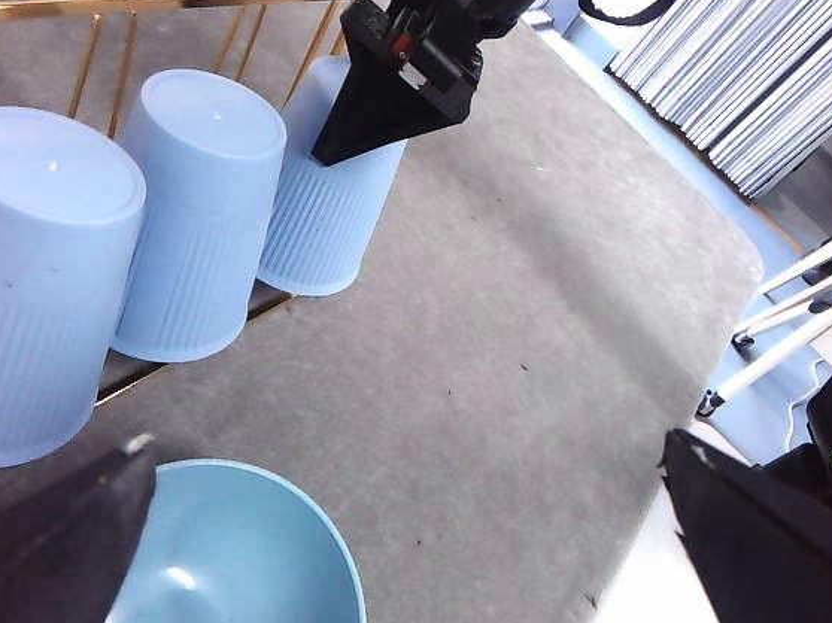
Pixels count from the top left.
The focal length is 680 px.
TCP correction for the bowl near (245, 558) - left by 0.073 m, then down by 0.140 m
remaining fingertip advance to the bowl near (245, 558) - 0.130 m
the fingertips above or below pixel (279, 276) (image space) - below
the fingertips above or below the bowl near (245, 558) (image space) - above
